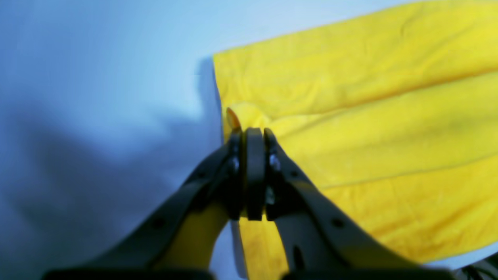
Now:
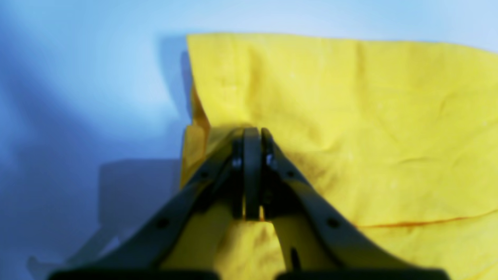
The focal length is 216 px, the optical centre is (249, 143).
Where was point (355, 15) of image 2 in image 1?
out of view
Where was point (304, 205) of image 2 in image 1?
on the gripper
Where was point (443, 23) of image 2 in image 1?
out of view
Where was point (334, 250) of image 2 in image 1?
on the gripper
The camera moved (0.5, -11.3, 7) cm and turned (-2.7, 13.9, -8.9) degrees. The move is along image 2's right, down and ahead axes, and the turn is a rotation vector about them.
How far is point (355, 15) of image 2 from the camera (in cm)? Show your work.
Same point in image 1: out of view, so can't triangulate
Depth by eye ≈ 13.6 cm
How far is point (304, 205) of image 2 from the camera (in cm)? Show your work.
Same point in image 1: it moves with the camera, so can't triangulate
Depth by eye ≈ 6.9 cm
